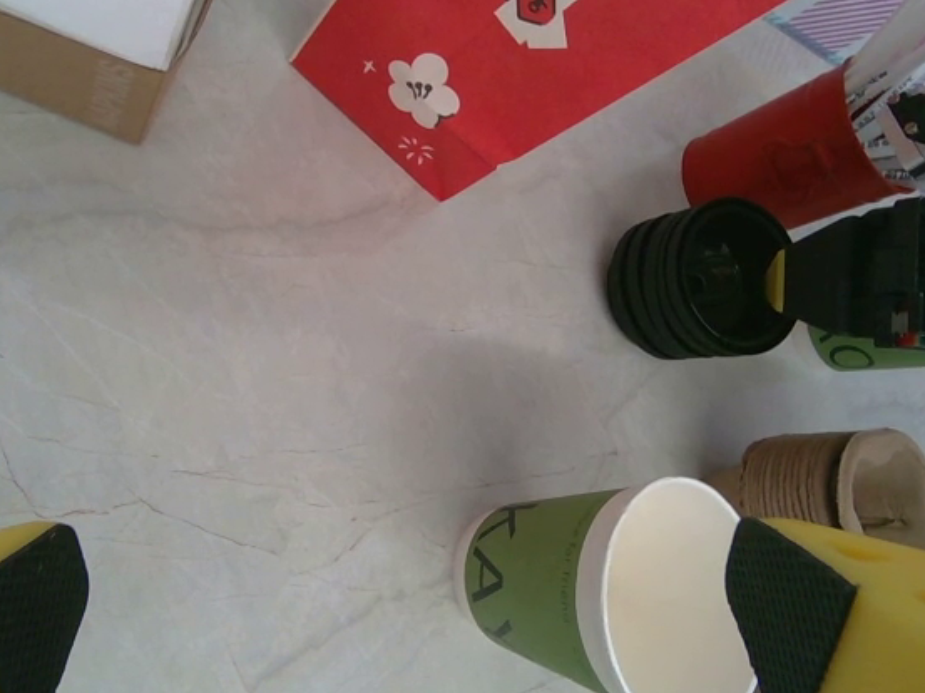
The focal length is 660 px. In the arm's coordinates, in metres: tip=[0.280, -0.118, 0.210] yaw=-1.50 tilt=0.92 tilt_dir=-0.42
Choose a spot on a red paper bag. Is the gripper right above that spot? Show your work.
Red paper bag: at (489, 24)
Going straight down, the gripper lands at: (138, 537)
Gap right in the picture ~ 0.090 m
Gap up in the picture ~ 0.193 m
Picture right, in the arm's axes = (cos(yaw), sin(yaw)) = (cos(-1.50), sin(-1.50)) = (0.071, -0.997)
Picture up, in the arm's axes = (-sin(yaw), cos(yaw)) = (0.997, 0.071)
Move = gap right * picture right + gap up * picture up = 0.090 * (0.071, -0.997) + 0.193 * (0.997, 0.071) = (0.199, -0.076) m
Target = tip + move = (0.280, -0.118) + (0.199, -0.076) = (0.479, -0.194) m
Length of the move = sqrt(0.199**2 + (-0.076)**2) = 0.213 m
Lined up (within 0.02 m)? 0.213 >= 0.02, so no
